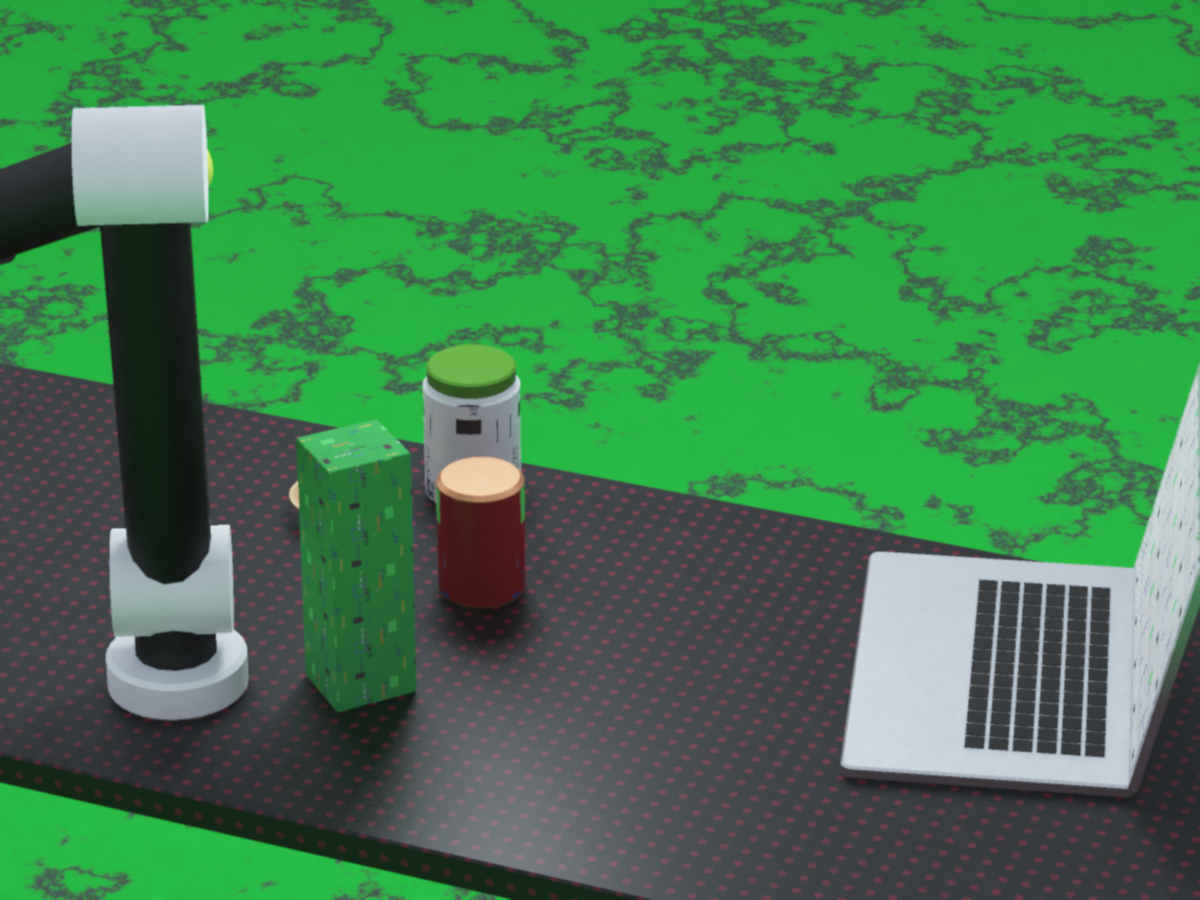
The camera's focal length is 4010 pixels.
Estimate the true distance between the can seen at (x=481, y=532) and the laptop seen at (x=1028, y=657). 0.46 m
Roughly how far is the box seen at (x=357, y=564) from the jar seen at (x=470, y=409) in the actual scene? 0.32 m
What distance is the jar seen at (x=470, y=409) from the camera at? 3.47 m
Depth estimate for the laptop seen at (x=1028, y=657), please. 3.29 m
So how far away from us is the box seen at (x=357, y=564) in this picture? 3.19 m
